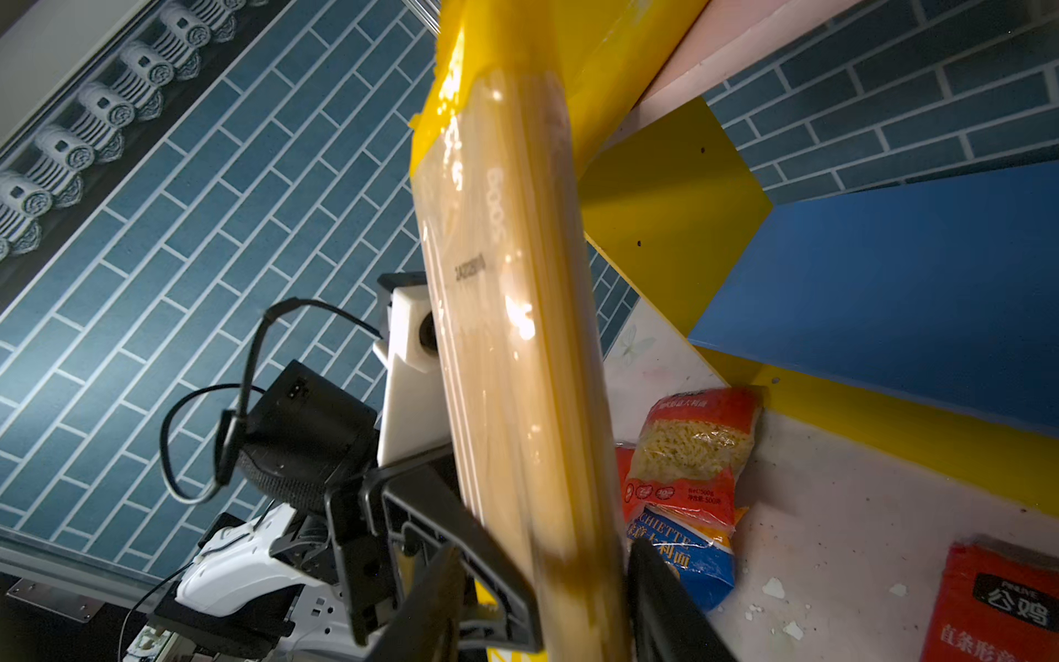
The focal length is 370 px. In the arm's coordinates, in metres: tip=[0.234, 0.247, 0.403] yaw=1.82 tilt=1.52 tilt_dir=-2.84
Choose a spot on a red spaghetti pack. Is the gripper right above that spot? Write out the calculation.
Red spaghetti pack: at (696, 435)
Where the gripper would land: below the image
Offset right in the image ≈ -0.031 m
Offset up in the image ≈ 0.302 m
Image right, in the arm's axes = (cos(yaw), sin(yaw)) = (cos(1.82), sin(1.82)) = (-0.247, 0.969)
Image up, in the arm's axes = (-sin(yaw), cos(yaw)) = (-0.969, -0.247)
Move = offset right × image right + offset up × image up = -0.031 × (-0.247, 0.969) + 0.302 × (-0.969, -0.247) = (-0.285, -0.105) m
Goal = tip + move = (0.234, 0.247) + (-0.285, -0.105) = (-0.051, 0.142) m
Length of the move = √((-0.285)² + (-0.105)²) = 0.304 m
Lined up (within 0.02 m)? 0.304 ≥ 0.02, so no
